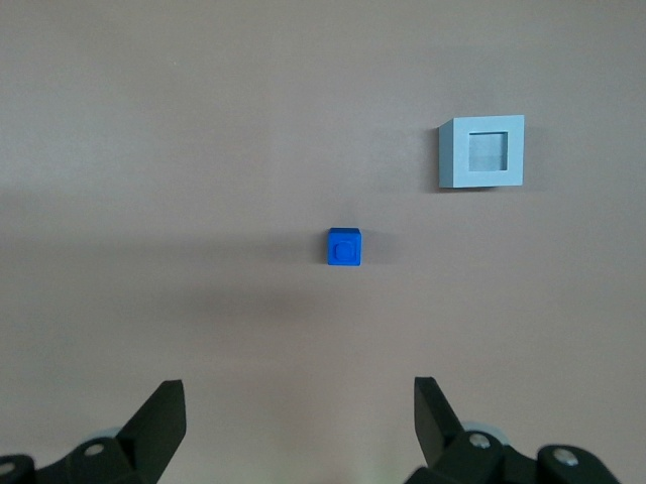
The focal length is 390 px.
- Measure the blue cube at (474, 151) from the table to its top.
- about 81 millimeters
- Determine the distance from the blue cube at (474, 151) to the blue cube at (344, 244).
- about 212 millimeters
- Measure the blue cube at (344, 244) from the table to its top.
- about 81 millimeters
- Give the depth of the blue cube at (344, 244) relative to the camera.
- about 529 millimeters
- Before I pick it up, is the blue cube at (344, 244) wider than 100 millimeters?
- no
